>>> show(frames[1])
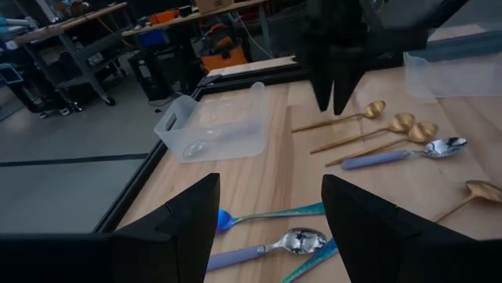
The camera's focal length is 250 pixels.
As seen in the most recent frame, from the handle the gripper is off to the left.
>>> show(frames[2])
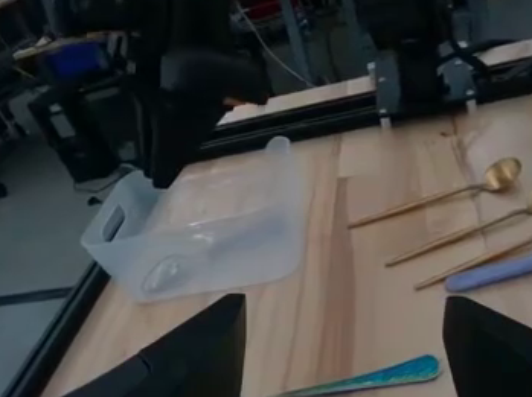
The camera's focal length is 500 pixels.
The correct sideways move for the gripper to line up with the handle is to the right.
